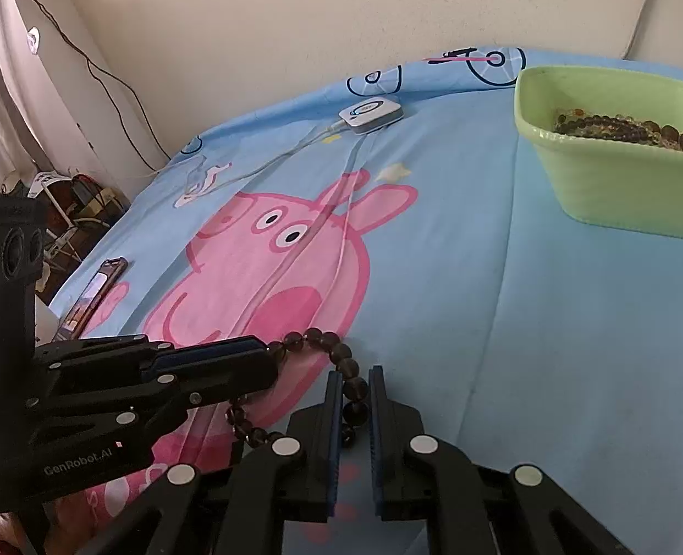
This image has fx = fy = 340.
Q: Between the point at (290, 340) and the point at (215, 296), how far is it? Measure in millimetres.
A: 91
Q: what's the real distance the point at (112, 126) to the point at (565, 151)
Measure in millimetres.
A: 876
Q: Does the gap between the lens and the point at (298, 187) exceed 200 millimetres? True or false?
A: True
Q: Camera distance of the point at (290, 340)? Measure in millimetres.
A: 157
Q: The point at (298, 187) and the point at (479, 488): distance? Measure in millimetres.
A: 274
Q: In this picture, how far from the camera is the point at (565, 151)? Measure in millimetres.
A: 110
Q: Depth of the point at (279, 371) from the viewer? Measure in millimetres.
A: 152
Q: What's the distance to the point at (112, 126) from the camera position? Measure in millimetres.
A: 617
